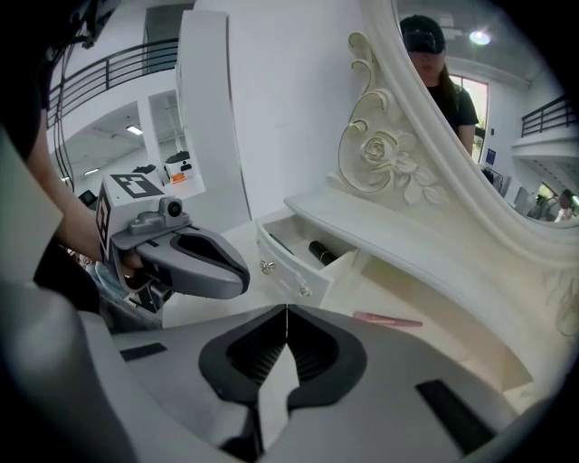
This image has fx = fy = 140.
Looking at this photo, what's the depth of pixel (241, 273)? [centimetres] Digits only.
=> 11.3
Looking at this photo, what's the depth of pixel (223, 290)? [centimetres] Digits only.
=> 9.8
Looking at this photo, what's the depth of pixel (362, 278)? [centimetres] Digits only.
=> 21.5
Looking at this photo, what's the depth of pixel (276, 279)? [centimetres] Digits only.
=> 20.7
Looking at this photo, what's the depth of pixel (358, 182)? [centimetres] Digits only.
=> 24.5
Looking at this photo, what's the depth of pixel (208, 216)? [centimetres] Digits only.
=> 78.9
